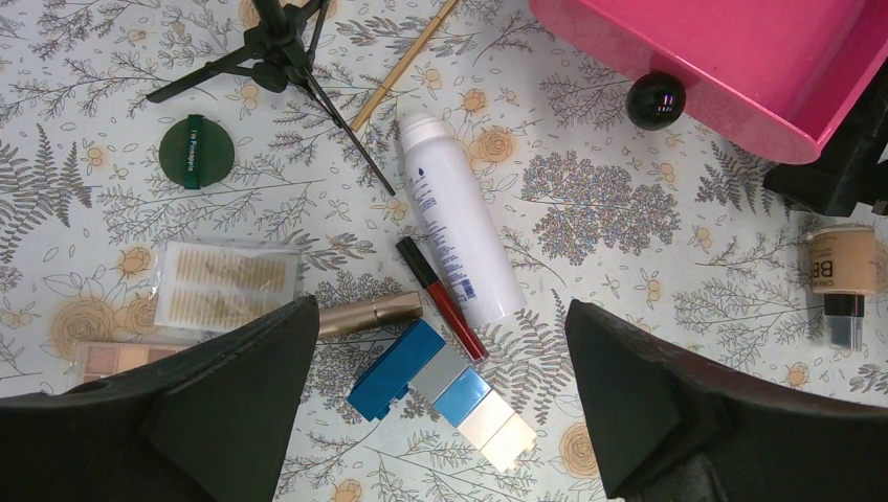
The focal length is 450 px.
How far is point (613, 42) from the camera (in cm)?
24.0
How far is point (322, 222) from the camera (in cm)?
33.1
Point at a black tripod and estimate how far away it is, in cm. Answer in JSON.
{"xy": [272, 41], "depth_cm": 26.7}
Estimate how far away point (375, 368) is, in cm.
26.0
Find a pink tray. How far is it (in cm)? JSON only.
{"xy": [775, 60], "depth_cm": 25.7}
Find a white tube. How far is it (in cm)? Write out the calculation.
Location: (479, 272)
Endpoints: (413, 114), (498, 318)
Span in pixels = sqrt((498 - 413)**2 + (318 - 114)**2) = 221 px
Real span ~ 15.1 cm
Distance = focal length * real span / span in pixels = 450 * 15.1 / 221 = 30.7 cm
